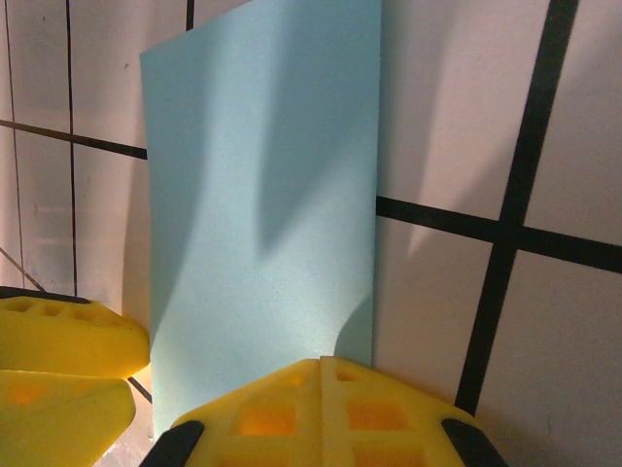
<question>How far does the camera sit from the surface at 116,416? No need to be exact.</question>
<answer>12 cm.</answer>
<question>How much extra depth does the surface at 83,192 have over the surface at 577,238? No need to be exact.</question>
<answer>13 cm.</answer>
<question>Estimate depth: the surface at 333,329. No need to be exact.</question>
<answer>9 cm.</answer>
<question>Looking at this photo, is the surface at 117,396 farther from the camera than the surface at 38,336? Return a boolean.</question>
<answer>False</answer>
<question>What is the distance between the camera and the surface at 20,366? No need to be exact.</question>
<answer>15 cm.</answer>
